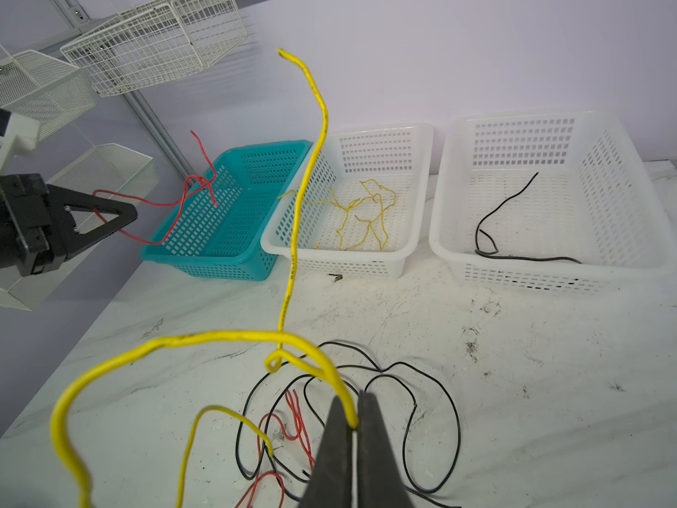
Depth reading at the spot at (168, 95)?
approximately 71.1 centimetres
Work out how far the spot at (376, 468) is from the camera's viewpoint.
approximately 6.5 centimetres
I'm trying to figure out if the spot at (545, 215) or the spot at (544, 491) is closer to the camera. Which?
the spot at (544, 491)
